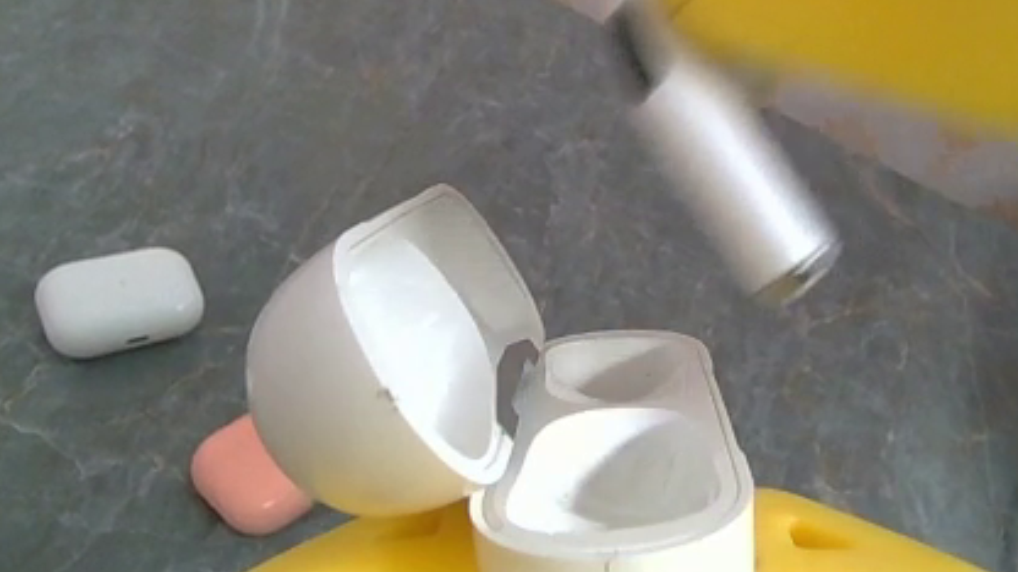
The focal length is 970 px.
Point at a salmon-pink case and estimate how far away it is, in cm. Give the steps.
Position in the image: (245, 475)
Endpoints: (209, 435), (277, 528)
Size in the image = sqrt((277 - 209)**2 + (528 - 435)**2) = 115 px
Actual size ~ 4.3 cm
Depth = focal length * actual size / size in the image = 970 * 4.3 / 115 = 36.3 cm
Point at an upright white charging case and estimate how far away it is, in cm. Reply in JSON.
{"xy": [613, 570], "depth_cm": 6.2}
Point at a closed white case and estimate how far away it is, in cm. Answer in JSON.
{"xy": [118, 301], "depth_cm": 38.3}
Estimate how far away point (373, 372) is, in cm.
6.2
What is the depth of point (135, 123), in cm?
50.0
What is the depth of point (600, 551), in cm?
6.3
